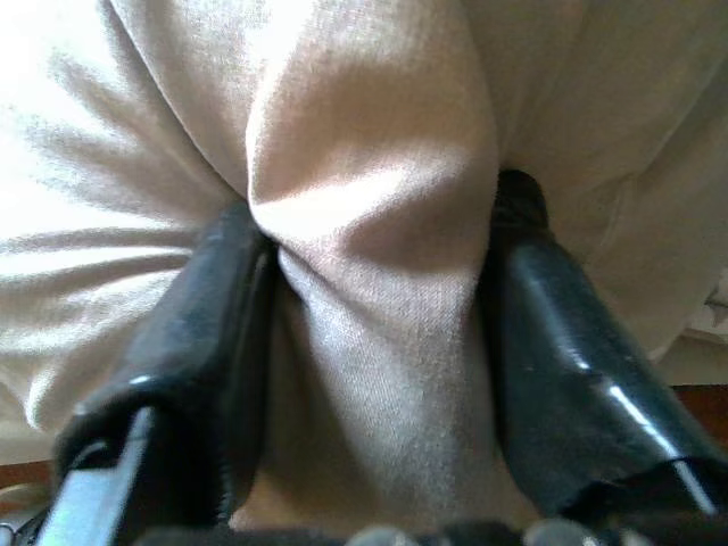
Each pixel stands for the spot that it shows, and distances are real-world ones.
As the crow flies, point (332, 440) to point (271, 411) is 1.0 centimetres.
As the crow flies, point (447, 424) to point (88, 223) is 7.9 centimetres.
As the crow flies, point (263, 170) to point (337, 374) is 3.3 centimetres.
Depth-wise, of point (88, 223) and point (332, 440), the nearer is point (332, 440).
